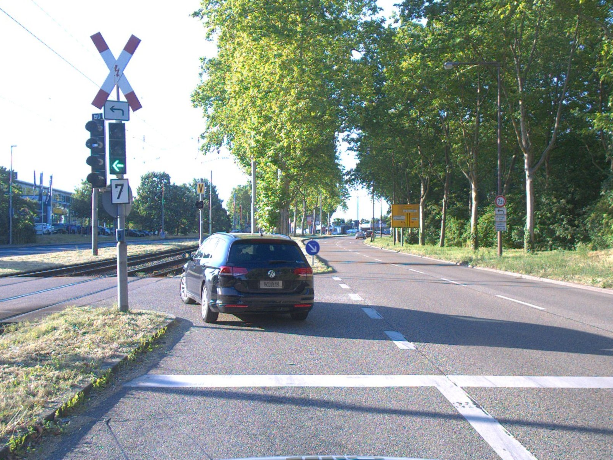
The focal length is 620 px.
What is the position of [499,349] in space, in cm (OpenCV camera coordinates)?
(257, 152, 829)

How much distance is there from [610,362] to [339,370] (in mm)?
3377

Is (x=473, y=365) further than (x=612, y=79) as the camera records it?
No

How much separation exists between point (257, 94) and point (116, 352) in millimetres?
25433

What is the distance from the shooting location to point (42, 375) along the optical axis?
594cm

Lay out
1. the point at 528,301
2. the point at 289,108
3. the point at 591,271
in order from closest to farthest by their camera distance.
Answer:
the point at 528,301 → the point at 591,271 → the point at 289,108

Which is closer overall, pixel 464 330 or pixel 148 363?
pixel 148 363

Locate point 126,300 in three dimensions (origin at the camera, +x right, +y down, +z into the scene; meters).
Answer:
(-3.93, 1.46, 13.45)

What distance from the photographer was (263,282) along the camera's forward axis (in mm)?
9448

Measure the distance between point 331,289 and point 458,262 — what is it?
1923cm

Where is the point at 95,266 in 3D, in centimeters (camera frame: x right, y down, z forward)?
(-1037, 169, 3035)

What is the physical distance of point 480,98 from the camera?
4758 centimetres

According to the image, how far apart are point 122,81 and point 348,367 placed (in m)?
6.09

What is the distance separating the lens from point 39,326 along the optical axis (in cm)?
909

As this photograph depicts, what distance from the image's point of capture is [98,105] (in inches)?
396

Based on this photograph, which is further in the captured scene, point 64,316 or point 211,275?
point 64,316

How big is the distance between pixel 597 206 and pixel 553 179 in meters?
8.31

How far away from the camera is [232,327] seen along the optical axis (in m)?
9.65

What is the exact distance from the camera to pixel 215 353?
7755 millimetres

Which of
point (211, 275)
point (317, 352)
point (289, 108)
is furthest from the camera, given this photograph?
point (289, 108)

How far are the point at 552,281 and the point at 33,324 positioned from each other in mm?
17799

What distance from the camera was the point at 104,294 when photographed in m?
14.7

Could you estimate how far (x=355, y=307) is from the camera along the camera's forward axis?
1283 cm
